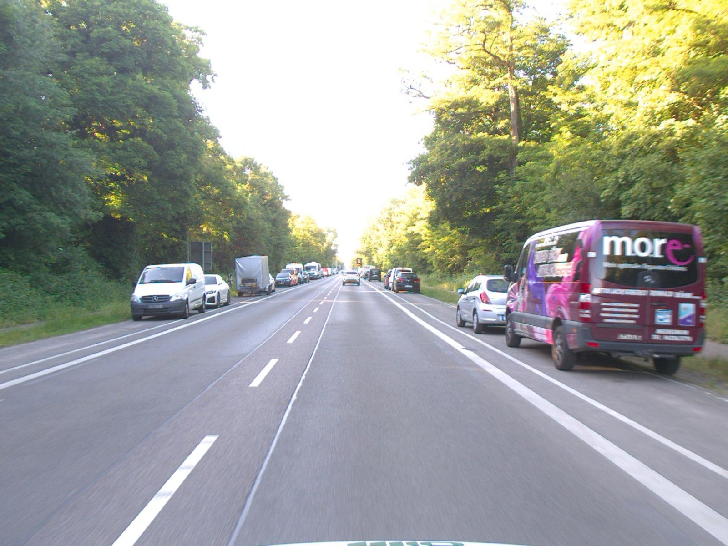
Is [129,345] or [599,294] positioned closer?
[599,294]

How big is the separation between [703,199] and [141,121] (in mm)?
30204

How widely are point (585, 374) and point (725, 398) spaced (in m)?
2.29

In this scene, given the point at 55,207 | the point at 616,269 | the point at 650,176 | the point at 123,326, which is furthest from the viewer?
the point at 55,207

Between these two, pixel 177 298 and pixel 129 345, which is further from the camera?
pixel 177 298

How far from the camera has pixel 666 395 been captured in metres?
9.63

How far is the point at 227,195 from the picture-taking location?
56.3 meters

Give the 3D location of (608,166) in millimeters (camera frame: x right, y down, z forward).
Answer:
(9521, -3960, 28588)

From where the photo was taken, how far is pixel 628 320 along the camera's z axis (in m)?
11.0

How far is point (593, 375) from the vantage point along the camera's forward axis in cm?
1124

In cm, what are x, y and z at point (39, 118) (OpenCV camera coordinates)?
(-1367, -619, 3102)

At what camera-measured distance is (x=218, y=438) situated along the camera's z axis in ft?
21.9

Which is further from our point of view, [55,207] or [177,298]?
[55,207]

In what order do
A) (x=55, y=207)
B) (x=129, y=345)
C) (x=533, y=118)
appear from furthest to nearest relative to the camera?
(x=533, y=118) → (x=55, y=207) → (x=129, y=345)

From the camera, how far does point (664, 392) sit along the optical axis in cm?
982

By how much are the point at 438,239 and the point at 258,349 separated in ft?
195

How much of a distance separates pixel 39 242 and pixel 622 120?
81.5ft

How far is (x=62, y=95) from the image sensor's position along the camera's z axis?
30225 mm

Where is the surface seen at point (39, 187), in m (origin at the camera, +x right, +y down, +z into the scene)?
(-13.40, -3.35, 30.41)

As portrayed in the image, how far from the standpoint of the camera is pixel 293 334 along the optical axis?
1783 cm

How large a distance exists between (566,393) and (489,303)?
31.1 feet

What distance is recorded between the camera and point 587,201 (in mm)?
29077

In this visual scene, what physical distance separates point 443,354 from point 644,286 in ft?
13.6
